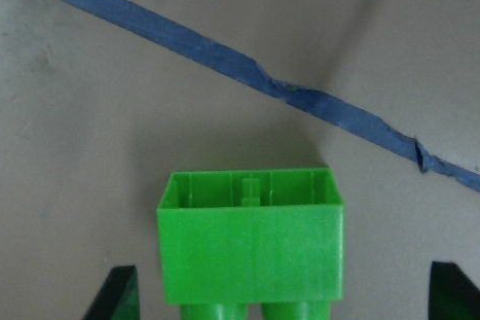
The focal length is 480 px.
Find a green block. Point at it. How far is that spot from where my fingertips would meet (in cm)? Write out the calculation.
Where the fingertips would meet: at (280, 275), depth ≈ 16.0 cm
Green block: at (256, 236), depth ≈ 16.2 cm
Forward = object depth - fingertip depth = 16.2 - 16.0 = 0.2 cm
Right of the fingertips ≈ -0.8 cm
Down from the fingertips ≈ -1.3 cm
Distance = √(forward² + right² + down²) = √(0.2² + (-0.8)² + (-1.3)²) = 1.5 cm
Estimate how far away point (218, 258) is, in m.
0.163
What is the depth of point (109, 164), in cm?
19.0
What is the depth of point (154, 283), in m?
0.203
